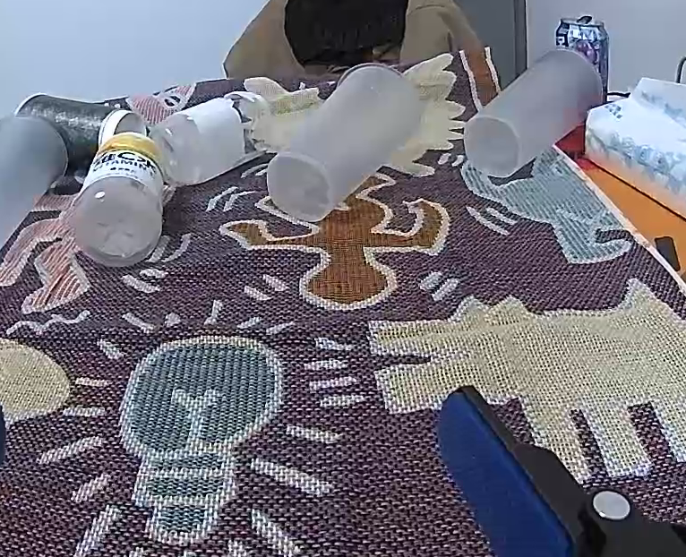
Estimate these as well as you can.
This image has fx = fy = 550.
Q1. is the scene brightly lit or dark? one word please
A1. bright

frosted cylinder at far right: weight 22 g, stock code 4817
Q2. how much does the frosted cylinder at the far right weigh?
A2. 22 g

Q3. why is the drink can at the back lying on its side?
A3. it isn't, the can is standing upright.

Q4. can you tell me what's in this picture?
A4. several bottles and frosted cylinders lie on a dark purple cloth with cartoon-like figures, with a blue-tipped gripper finger at the lower right and a drink can and a white and blue pack at the back right.

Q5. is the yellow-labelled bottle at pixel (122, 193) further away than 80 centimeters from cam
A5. No

